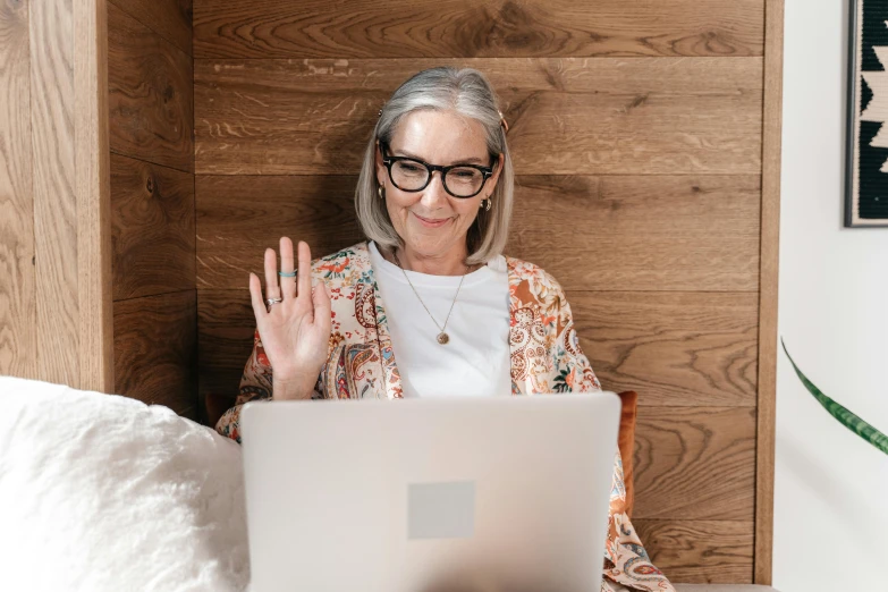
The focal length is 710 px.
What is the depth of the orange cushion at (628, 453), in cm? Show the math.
Edges: (629, 390), (629, 517)
Physical size ≈ 26.6 cm
Size in pixels = 517 - 390 = 127 px
Depth = focal length × physical size / size in pixels = 710 × 26.6 / 127 = 148.7 cm
